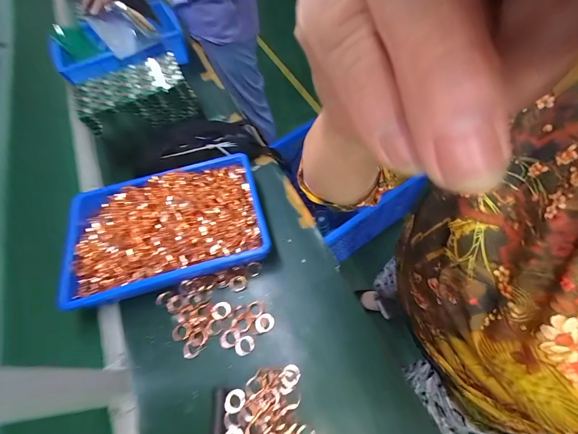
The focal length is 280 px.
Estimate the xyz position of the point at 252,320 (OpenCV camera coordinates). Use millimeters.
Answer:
(-63, 180, 477)

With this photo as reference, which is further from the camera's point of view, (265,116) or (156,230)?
(265,116)

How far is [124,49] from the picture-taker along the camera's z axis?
734mm

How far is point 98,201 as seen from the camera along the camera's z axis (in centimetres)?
56.6

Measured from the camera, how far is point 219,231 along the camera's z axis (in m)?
0.504

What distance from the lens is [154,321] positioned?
496mm

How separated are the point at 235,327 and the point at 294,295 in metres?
0.115

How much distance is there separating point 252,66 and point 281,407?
0.998m

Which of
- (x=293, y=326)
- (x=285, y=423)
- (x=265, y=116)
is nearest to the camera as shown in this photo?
(x=285, y=423)

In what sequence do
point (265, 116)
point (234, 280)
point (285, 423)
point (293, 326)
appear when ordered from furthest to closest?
1. point (265, 116)
2. point (234, 280)
3. point (293, 326)
4. point (285, 423)

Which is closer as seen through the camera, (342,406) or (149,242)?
(342,406)

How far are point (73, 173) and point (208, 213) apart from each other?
70.6cm

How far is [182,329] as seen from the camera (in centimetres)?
48.2

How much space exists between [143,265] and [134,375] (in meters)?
0.176

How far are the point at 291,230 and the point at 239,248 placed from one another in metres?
0.136

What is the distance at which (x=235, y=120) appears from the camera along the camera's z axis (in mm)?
726

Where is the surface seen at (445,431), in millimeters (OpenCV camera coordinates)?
(307, 422, 542)

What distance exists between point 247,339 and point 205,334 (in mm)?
74

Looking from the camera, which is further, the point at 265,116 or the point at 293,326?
the point at 265,116

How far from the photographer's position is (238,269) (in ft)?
1.725

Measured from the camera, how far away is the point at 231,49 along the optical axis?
899mm

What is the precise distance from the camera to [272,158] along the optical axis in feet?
2.178

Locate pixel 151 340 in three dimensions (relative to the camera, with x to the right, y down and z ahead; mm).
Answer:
(-240, 215, 479)
